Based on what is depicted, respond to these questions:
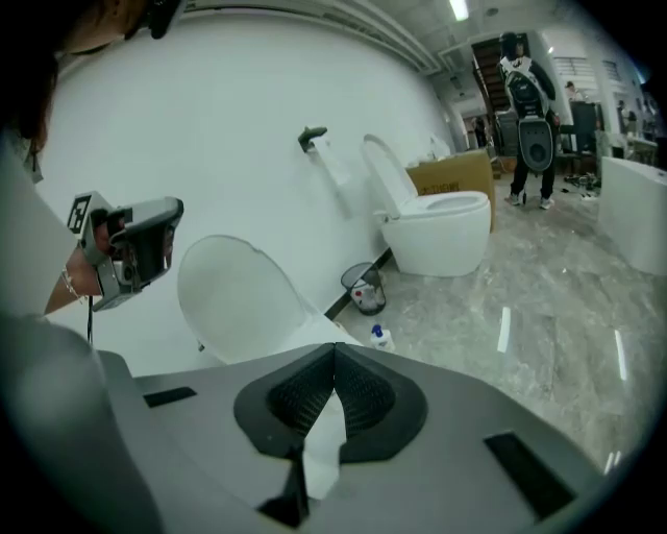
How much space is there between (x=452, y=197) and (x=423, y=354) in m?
0.912

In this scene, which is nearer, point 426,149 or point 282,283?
point 282,283

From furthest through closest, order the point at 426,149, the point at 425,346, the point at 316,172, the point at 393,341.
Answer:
the point at 426,149 > the point at 316,172 > the point at 393,341 > the point at 425,346

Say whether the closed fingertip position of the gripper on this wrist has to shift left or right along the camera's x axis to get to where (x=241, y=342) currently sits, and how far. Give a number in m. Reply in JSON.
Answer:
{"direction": "left", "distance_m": 0.298}

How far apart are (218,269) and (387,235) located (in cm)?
93.7

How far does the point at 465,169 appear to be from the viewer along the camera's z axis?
2.859 feet

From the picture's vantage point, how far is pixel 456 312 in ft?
2.259

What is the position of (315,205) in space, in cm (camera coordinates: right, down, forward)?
(-12.0, -36.2, 89.8)

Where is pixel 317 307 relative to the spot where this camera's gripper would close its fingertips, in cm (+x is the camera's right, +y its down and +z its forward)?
(-10.9, 20.6, 88.6)

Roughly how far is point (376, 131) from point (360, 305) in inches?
57.91

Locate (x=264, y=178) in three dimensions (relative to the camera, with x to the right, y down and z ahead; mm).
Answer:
(-363, -449, 704)

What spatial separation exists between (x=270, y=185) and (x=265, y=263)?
0.492 meters

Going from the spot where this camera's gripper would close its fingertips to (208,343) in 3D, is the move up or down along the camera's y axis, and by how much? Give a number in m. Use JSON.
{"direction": "down", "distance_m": 0.188}

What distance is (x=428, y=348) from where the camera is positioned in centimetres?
62.3

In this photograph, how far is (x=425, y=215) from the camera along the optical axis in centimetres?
75.8

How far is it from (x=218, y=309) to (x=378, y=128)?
174.8 centimetres

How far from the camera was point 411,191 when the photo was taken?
1.012 meters

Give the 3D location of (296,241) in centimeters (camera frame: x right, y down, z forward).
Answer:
(-21.7, -14.2, 85.8)

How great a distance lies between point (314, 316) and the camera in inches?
21.33

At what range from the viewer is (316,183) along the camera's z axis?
881mm

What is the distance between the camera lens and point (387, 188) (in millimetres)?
799

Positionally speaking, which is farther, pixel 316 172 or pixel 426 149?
pixel 426 149

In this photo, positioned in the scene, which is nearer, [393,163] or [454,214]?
[454,214]

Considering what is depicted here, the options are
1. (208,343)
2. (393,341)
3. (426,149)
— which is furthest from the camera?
(426,149)

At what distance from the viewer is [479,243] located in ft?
2.295

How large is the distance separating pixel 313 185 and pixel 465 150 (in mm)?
5345

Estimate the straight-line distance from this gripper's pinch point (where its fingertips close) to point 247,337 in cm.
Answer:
47.4
